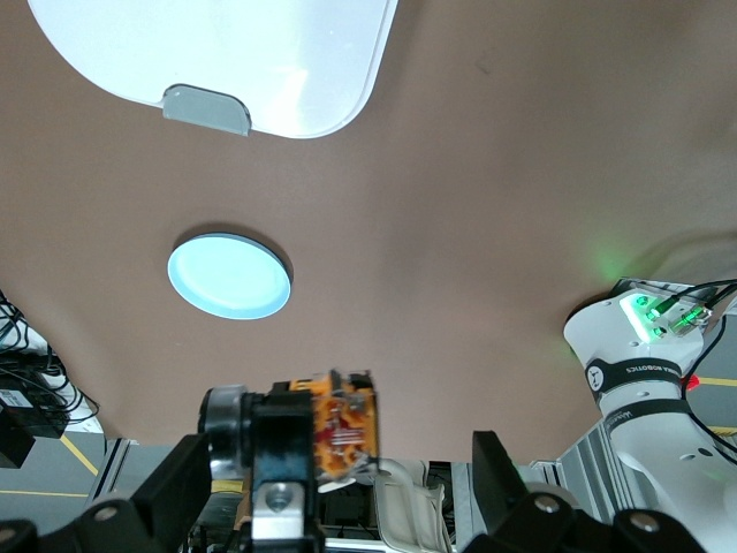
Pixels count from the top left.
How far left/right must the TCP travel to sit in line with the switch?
Left by 3 millimeters
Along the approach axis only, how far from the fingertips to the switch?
Around 25 millimeters
